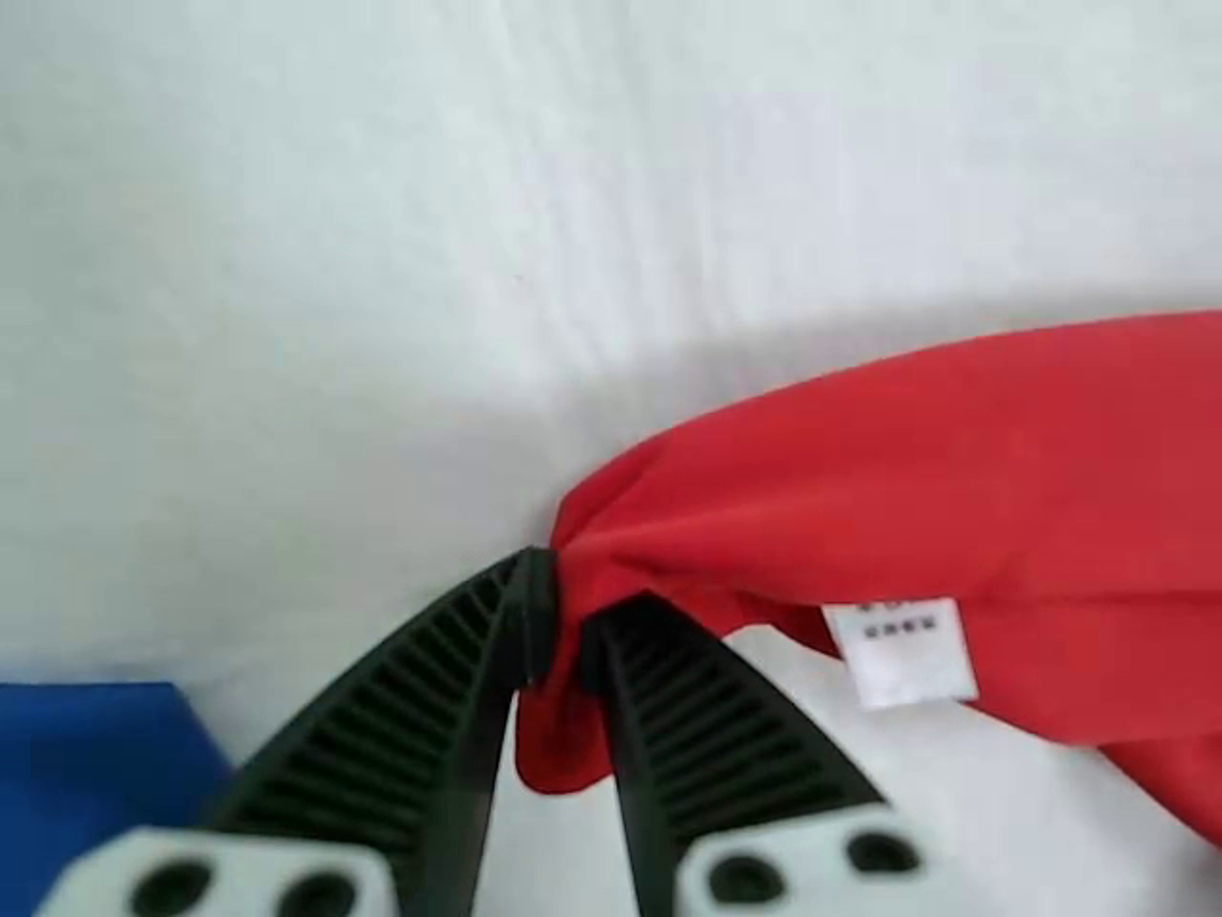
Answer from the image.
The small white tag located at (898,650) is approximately 0.018 metres in width.
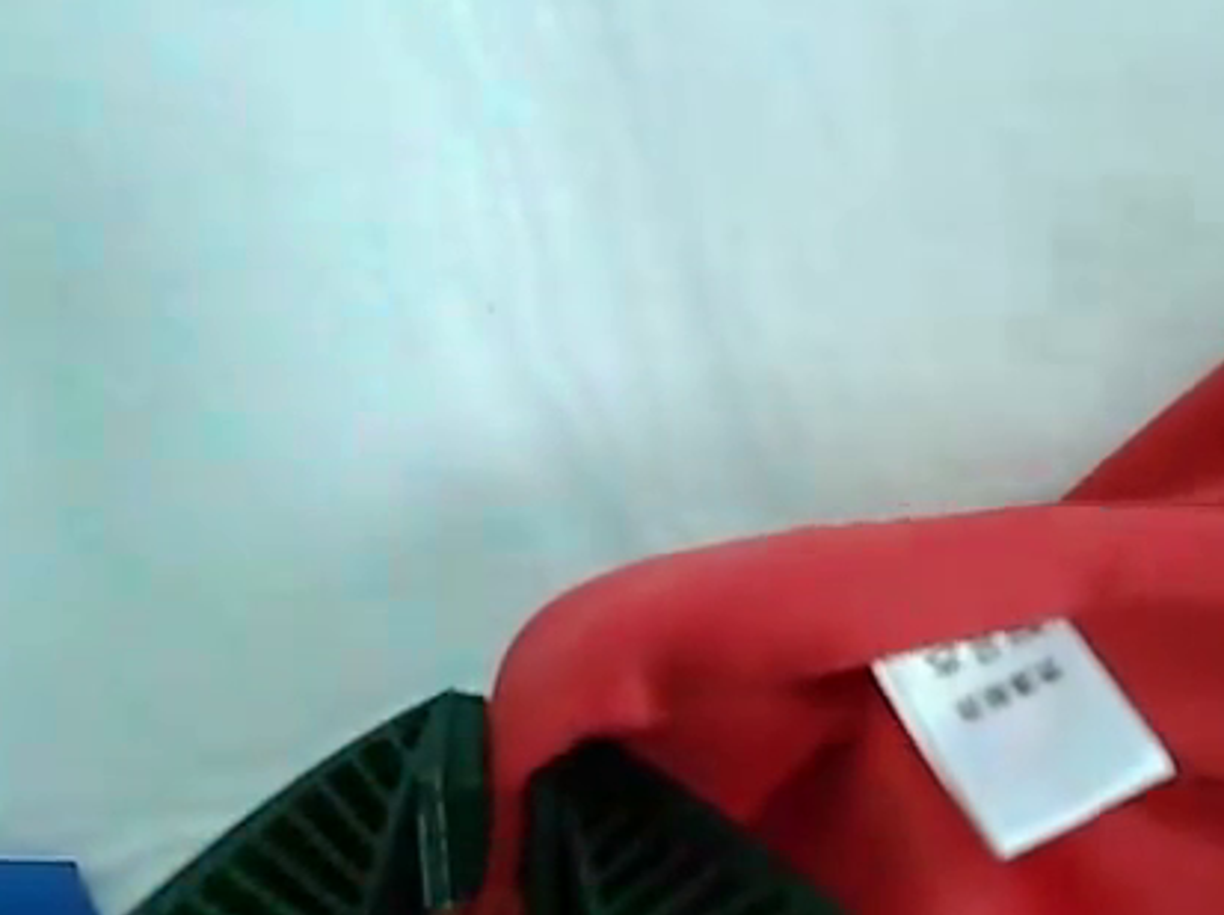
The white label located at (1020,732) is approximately 0.020 metres in width.
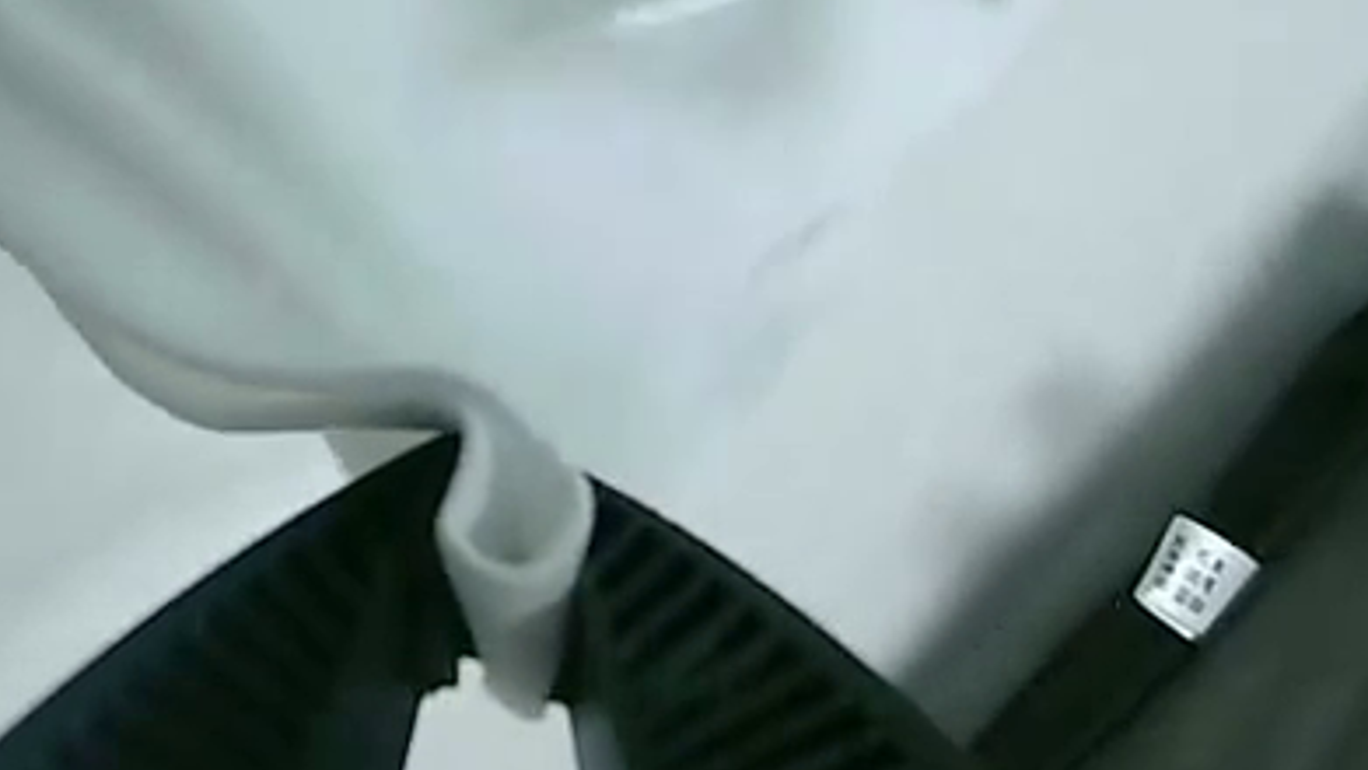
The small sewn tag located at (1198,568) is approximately 0.013 metres in width.
